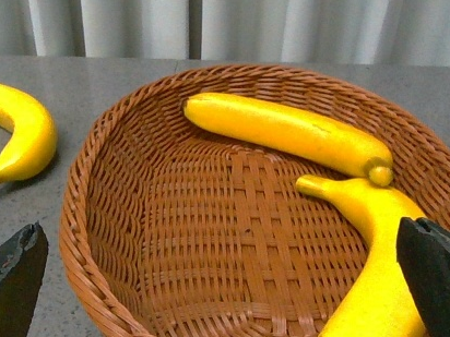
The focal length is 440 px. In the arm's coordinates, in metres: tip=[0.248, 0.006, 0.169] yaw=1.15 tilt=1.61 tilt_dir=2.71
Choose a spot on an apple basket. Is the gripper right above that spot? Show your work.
Apple basket: at (210, 271)
Going straight down, the gripper lands: below the image
Offset right in the image ~ 0.013 m
Offset up in the image ~ 0.128 m
Image right, in the arm's axes = (cos(yaw), sin(yaw)) = (cos(1.15), sin(1.15)) = (0.408, 0.913)
Image up, in the arm's axes = (-sin(yaw), cos(yaw)) = (-0.913, 0.408)
Move = offset right * image right + offset up * image up = 0.013 * (0.408, 0.913) + 0.128 * (-0.913, 0.408) = (-0.112, 0.064) m
Target = tip + move = (0.248, 0.006) + (-0.112, 0.064) = (0.136, 0.070) m
Length of the move = sqrt((-0.112)**2 + 0.064**2) = 0.129 m
Lined up (within 0.02 m)? 0.129 >= 0.02, so no
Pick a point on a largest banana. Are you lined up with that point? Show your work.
Largest banana: at (302, 133)
Going straight down, the gripper lands: below the image
Offset right in the image ~ 0.098 m
Offset up in the image ~ 0.242 m
Image right, in the arm's axes = (cos(yaw), sin(yaw)) = (cos(1.15), sin(1.15)) = (0.408, 0.913)
Image up, in the arm's axes = (-sin(yaw), cos(yaw)) = (-0.913, 0.408)
Move = offset right * image right + offset up * image up = 0.098 * (0.408, 0.913) + 0.242 * (-0.913, 0.408) = (-0.181, 0.188) m
Target = tip + move = (0.248, 0.006) + (-0.181, 0.188) = (0.067, 0.194) m
Length of the move = sqrt((-0.181)**2 + 0.188**2) = 0.261 m
Lined up (within 0.02 m)? 0.261 >= 0.02, so no
